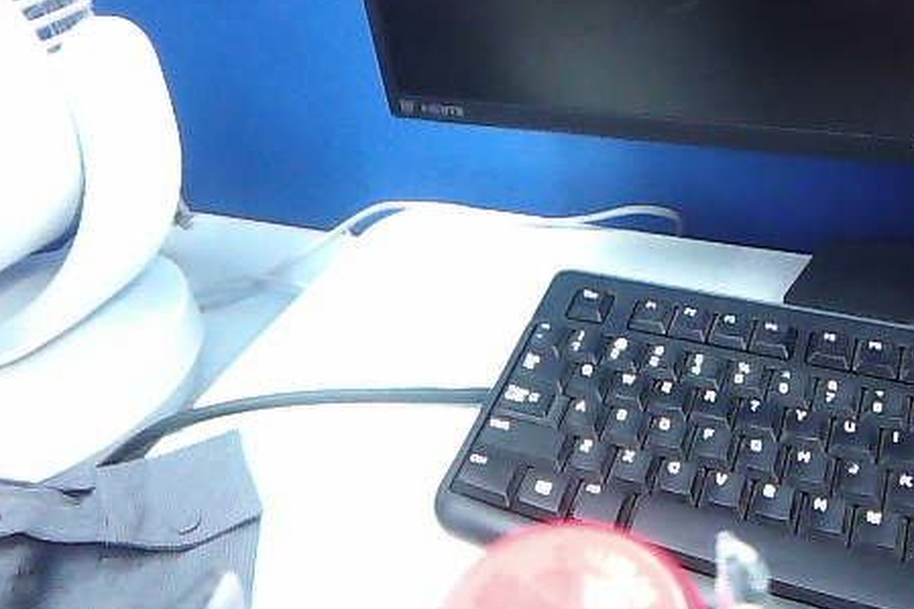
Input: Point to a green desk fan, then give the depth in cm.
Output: not visible
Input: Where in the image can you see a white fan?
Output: column 25, row 176
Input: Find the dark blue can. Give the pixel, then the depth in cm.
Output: not in this picture
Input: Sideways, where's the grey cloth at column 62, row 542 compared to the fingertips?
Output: left by 19.2 cm
